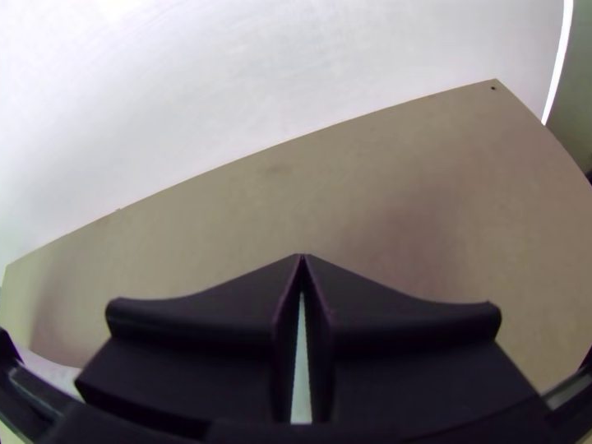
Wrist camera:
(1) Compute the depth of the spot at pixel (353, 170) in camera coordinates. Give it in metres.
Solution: approx. 0.269 metres
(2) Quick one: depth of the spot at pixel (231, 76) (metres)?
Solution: approx. 0.281 metres
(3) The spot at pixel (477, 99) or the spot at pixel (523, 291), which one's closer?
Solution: the spot at pixel (523, 291)
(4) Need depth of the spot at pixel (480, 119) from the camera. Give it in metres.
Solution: approx. 0.245 metres
